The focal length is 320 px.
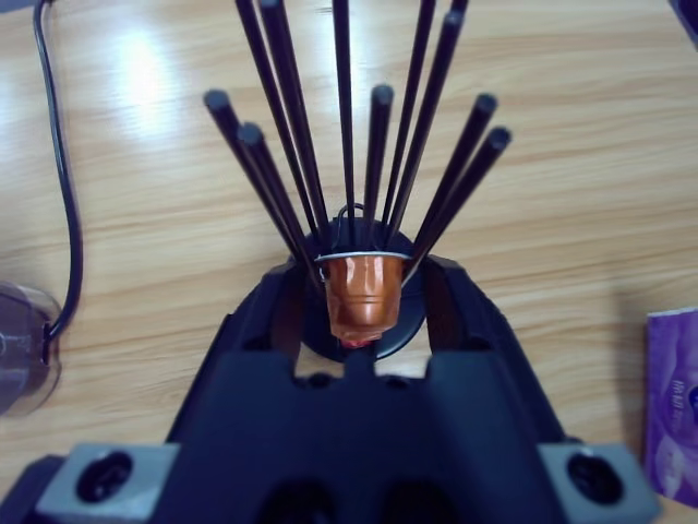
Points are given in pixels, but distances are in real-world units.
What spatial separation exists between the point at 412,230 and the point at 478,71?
0.558 feet

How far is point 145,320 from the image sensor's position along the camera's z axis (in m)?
0.24

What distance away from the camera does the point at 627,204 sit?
267 millimetres

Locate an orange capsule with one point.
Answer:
[359, 293]

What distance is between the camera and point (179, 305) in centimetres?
23.9

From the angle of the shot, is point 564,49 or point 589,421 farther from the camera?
point 564,49

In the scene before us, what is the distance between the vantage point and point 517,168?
27.2 centimetres

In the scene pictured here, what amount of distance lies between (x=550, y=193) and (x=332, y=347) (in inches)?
8.53

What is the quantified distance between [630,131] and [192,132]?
1.262ft

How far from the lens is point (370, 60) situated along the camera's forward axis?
0.971 ft

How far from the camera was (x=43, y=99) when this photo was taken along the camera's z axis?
0.916ft

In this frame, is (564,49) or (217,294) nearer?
(217,294)

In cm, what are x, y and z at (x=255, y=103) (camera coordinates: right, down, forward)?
(-8.9, -15.2, 28.3)

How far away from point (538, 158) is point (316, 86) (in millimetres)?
202

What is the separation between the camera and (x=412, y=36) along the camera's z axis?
0.30 metres

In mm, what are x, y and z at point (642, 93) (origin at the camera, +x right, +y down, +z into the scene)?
(268, -173, 295)

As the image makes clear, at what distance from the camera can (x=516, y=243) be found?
0.26 metres

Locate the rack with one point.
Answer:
(376,155)

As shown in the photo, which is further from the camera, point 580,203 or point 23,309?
point 580,203
